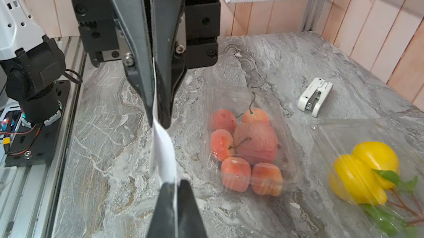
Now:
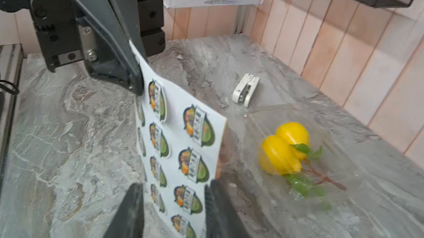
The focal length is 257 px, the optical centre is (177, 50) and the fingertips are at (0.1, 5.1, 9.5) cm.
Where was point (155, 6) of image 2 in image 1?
[210, 11]
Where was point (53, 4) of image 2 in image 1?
[93, 1]
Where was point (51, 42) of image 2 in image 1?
[93, 38]
